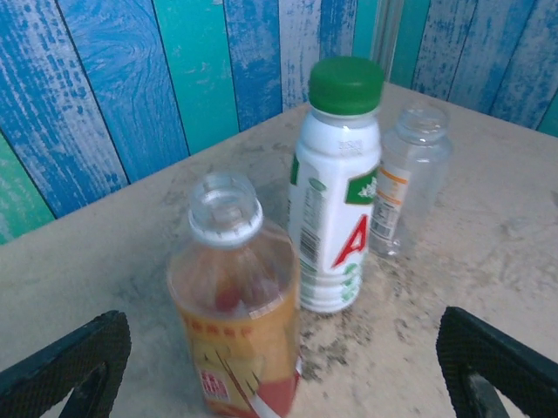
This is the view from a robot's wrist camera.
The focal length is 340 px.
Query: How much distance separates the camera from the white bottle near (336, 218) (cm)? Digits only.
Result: 21.7
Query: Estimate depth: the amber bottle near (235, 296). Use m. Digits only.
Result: 0.145
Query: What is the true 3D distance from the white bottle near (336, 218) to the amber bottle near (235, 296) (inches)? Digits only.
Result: 3.7
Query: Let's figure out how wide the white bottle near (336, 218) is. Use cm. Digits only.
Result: 5.4
